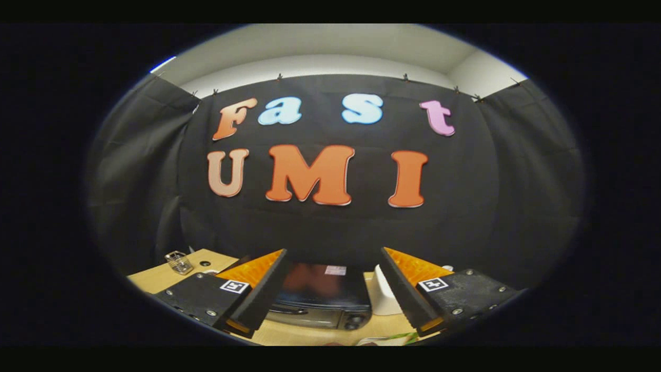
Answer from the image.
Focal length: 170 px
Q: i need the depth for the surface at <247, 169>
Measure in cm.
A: 73.4 cm.
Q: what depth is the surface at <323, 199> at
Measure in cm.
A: 68.6 cm.
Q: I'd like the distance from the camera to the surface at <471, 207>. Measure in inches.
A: 24.5 in.
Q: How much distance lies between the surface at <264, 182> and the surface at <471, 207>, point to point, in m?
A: 0.981 m.
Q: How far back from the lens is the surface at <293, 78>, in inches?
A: 28.8 in.
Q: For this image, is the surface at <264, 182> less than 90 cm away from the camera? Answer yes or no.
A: Yes.
